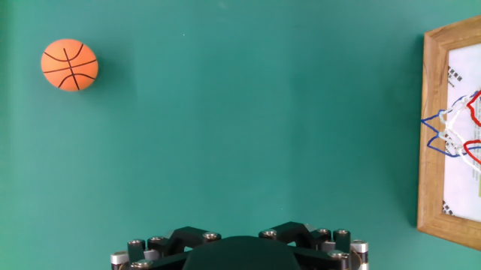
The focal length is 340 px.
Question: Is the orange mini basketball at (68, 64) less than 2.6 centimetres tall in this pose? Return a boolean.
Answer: False

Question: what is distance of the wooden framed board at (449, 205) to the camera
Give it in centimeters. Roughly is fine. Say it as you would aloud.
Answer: Forty-two centimetres

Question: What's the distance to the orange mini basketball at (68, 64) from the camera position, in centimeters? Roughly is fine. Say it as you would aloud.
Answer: Thirty-nine centimetres

